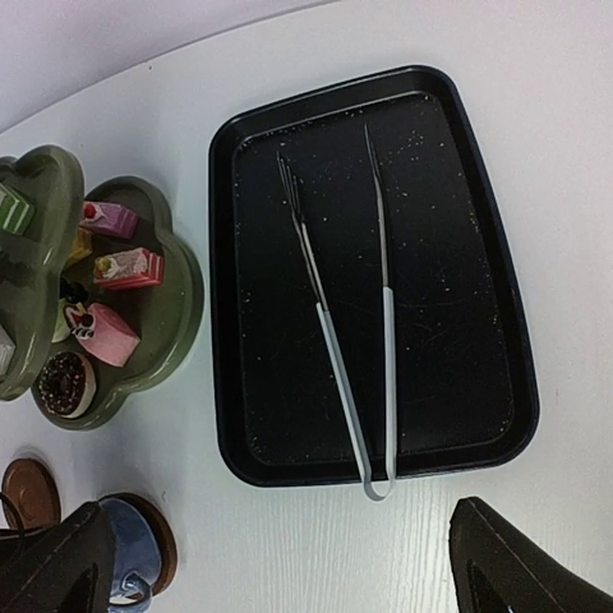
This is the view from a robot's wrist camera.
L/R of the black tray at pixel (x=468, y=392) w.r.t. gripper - Right.
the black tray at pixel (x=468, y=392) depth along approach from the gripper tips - 17.7 centimetres.
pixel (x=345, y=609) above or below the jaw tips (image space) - Below.
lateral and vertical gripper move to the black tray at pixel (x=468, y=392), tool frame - Right: 13.6 centimetres / down: 10.0 centimetres.
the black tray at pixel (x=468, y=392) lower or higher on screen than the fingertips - Higher.
